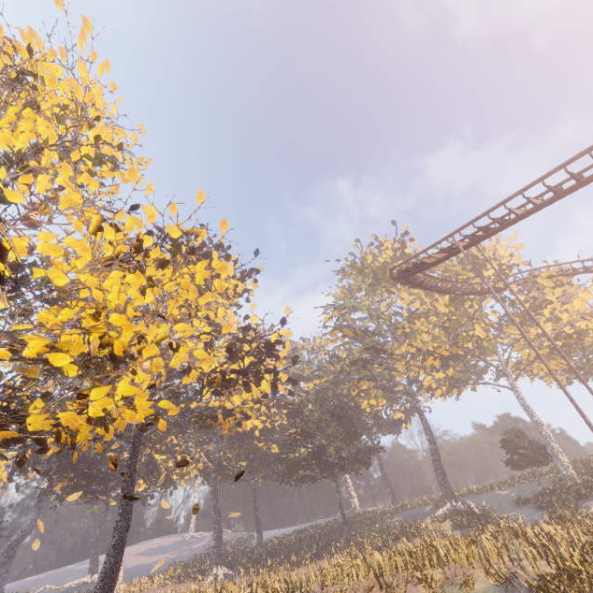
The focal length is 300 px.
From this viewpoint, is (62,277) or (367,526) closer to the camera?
(62,277)

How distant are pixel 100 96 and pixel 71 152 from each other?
2707 mm

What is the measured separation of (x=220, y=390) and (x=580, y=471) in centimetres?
4116

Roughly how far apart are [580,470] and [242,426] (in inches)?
1528

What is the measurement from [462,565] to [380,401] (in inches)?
1426

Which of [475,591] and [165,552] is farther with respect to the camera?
[165,552]

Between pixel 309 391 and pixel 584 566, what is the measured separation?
3820 cm

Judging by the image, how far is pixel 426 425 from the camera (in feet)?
140

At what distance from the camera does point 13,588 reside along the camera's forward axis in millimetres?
56735

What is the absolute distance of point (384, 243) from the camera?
51571 millimetres

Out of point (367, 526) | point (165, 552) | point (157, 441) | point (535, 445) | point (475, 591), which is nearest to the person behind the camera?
point (475, 591)

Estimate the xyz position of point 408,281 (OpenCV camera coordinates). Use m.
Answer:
(10.14, -1.38, 27.04)

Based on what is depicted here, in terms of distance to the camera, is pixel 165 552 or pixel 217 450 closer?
pixel 217 450

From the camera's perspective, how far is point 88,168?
10.5m

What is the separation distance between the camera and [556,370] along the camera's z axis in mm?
38171

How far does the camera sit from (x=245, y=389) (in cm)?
2543

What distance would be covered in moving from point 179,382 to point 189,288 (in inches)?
725

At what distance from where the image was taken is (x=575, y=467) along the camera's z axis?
3719 cm

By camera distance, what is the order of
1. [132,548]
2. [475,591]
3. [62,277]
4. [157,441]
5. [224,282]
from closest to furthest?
[62,277]
[475,591]
[224,282]
[157,441]
[132,548]

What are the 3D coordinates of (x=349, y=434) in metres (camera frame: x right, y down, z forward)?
(7.18, 18.67, 40.39)

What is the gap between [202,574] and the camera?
37395mm

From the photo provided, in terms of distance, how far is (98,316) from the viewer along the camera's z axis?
762 centimetres

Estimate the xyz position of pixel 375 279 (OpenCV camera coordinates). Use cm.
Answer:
(1326, -285, 4998)
